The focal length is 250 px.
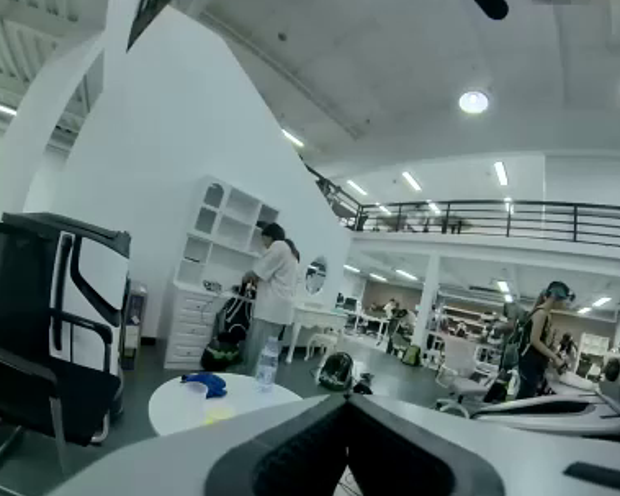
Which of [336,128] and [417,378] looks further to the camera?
[336,128]

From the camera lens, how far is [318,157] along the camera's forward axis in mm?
8010

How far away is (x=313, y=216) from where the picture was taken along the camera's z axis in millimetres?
3664

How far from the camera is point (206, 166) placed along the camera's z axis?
263.3 centimetres

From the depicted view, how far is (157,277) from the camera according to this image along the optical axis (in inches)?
92.94

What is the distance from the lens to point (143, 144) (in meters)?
2.193

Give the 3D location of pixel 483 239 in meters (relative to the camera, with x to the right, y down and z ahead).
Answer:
(3.127, -0.210, 3.834)

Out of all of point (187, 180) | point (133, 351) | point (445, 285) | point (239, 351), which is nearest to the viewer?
point (133, 351)

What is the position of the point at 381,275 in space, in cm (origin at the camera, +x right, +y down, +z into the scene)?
(204.0, 77.9, 675.7)

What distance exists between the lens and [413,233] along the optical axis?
4.985 metres

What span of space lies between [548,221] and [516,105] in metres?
2.752

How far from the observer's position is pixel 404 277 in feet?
20.832

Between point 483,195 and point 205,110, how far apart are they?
7248mm

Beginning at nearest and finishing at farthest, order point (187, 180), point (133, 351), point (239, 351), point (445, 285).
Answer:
point (133, 351), point (239, 351), point (187, 180), point (445, 285)

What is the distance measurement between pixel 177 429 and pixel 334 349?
125.90 inches

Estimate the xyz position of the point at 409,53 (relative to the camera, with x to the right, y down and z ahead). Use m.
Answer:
(1.933, -4.143, 4.228)

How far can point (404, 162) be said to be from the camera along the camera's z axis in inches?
236.85

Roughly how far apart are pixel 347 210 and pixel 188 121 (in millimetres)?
4771

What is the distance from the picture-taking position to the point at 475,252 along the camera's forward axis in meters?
3.999

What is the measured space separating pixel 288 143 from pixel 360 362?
11.661 feet

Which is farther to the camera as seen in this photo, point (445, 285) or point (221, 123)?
point (445, 285)

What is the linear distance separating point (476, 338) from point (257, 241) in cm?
412.5

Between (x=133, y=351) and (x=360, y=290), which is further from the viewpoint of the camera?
(x=360, y=290)
